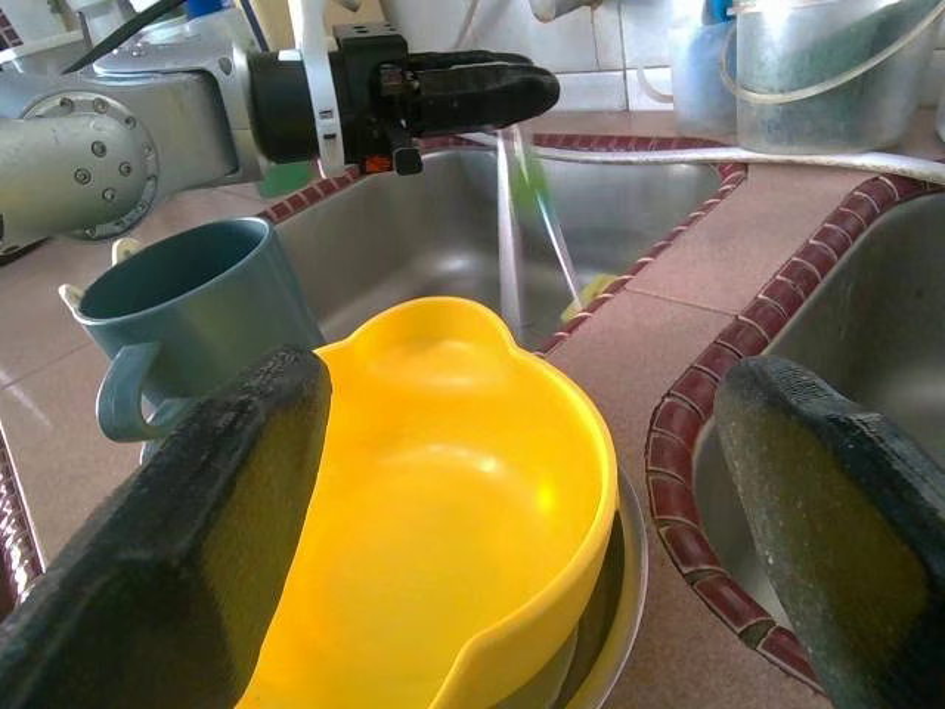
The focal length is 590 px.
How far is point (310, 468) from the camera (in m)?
0.092
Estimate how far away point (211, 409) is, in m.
0.073
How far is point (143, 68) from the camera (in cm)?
22.8
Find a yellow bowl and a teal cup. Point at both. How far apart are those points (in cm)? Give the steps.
Yellow bowl: at (445, 572), depth ~ 16.9 cm
Teal cup: at (195, 309), depth ~ 21.0 cm
Offset in the image plane ~ 12.0 cm
Depth offset = 21.0 - 16.9 = 4.1 cm
Distance = sqrt(offset in the image plane**2 + depth offset**2) = sqrt(12.0**2 + 4.1**2) = 12.7 cm
